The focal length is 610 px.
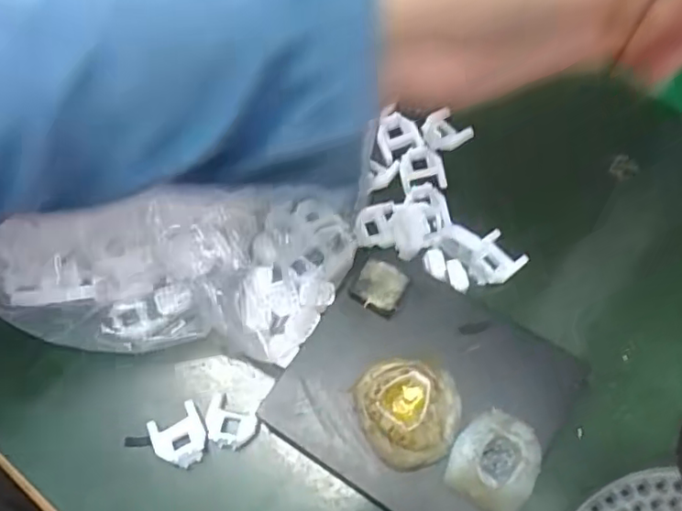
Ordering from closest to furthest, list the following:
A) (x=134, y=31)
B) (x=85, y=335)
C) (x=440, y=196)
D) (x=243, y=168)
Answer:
(x=134, y=31) < (x=243, y=168) < (x=85, y=335) < (x=440, y=196)

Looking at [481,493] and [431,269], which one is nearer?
[481,493]

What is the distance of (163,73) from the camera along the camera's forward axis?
0.190 meters

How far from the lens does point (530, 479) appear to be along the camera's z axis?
22.5cm

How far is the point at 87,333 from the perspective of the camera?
0.894 ft

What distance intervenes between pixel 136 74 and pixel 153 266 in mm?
110

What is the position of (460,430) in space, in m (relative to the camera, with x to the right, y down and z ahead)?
(0.046, 0.068, 0.234)

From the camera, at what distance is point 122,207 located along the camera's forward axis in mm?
264

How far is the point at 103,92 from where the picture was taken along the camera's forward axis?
18.8cm

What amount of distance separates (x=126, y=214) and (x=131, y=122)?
0.081 meters

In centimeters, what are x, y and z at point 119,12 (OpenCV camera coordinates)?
(-6.7, -7.4, 18.4)

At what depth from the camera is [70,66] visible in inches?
7.18

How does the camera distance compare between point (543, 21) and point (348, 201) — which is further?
point (348, 201)

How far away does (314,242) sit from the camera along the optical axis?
29.5 cm

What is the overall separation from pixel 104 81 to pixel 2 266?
137 mm

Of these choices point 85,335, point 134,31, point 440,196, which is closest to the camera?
point 134,31

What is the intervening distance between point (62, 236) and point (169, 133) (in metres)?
0.107

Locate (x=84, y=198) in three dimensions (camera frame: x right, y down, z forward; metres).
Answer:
(-0.092, -0.020, 0.217)

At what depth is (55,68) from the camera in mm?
183

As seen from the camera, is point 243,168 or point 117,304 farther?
point 117,304

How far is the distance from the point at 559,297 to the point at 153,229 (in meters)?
0.190

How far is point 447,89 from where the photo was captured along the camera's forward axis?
0.199 meters
